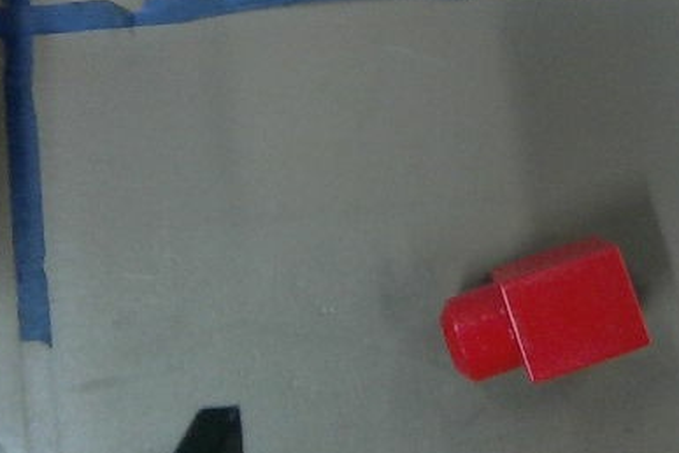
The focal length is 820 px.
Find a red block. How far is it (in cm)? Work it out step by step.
Location: (557, 311)
Edge pixels: (450, 347), (631, 287)
Span in the image = √((631 - 450)² + (347 - 287)²) = 191 px
Actual span ≈ 5.7 cm
Distance from the camera = focal length · actual span / span in the image = 820 · 5.7 / 191 = 24.5 cm
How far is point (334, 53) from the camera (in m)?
0.272
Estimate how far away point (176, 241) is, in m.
0.268
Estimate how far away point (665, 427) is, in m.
0.271
